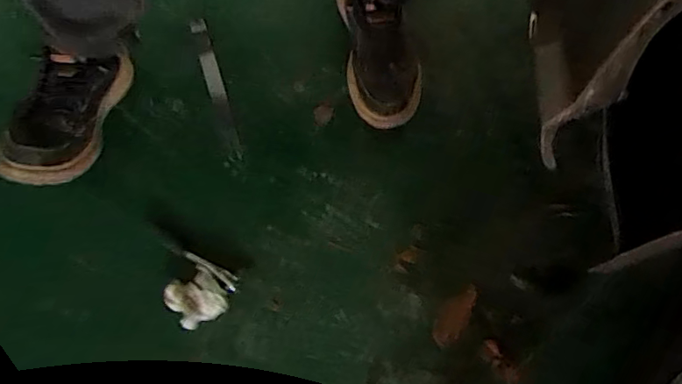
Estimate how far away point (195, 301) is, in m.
0.620
